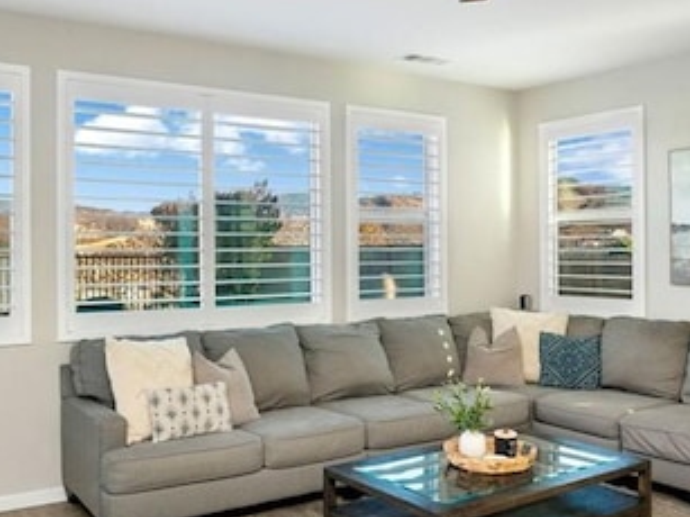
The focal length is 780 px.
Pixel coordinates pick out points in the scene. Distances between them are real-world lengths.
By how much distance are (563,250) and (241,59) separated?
2941mm

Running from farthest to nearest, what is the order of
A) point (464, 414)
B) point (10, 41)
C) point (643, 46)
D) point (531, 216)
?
point (531, 216) > point (643, 46) > point (10, 41) > point (464, 414)

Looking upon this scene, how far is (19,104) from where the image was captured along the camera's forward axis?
4336 millimetres

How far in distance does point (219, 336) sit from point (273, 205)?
3.42 feet

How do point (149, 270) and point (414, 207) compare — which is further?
point (414, 207)

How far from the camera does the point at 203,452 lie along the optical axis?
3873 millimetres

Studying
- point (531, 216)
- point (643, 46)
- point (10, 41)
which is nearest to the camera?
point (10, 41)

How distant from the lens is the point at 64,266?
4477mm

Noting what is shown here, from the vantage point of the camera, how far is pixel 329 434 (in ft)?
14.0

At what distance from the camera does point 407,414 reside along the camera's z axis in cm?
462

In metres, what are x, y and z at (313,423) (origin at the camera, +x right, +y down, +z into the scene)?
(-0.18, 0.91, 4.32)

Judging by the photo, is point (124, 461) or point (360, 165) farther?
point (360, 165)

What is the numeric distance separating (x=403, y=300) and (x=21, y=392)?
280 centimetres

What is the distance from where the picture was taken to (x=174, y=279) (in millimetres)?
4867

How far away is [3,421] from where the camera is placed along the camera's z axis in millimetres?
4307

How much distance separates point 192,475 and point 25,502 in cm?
119

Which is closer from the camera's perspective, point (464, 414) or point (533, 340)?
point (464, 414)

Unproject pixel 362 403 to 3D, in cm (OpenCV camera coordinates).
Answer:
(11, 89, 484)

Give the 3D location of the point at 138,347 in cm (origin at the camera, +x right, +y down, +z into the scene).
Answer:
(-112, 48, 420)

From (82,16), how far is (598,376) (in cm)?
399

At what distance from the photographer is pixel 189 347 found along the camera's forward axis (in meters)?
4.50

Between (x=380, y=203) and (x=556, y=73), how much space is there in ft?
5.49

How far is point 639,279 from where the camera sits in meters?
5.64
